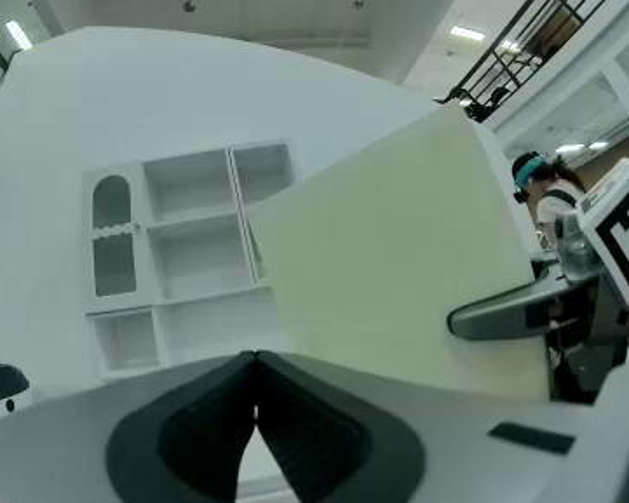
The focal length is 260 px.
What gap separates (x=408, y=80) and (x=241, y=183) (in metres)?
5.62

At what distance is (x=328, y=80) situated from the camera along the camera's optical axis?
1.55 meters

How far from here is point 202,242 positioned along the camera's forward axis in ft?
3.76

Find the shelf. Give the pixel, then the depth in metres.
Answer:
[187,248], 1.121 metres

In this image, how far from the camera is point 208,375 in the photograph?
0.09m

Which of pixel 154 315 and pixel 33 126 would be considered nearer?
pixel 154 315

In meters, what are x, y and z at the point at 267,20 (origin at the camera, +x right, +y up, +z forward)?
(-0.583, 3.838, 3.363)

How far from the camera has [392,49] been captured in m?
4.38

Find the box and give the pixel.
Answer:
(391, 263)

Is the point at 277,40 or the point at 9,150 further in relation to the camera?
the point at 277,40

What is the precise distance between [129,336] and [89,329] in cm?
24.7

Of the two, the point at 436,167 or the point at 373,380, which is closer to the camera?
the point at 373,380

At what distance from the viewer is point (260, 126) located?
1.35 m

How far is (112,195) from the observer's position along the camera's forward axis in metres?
0.85

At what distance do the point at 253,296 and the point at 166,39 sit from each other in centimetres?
188.6

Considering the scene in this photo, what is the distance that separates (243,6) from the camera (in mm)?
3018

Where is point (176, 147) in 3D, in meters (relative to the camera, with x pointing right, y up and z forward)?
(-0.716, 0.557, 1.192)

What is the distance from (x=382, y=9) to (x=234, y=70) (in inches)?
162.14

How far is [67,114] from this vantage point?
1.03m
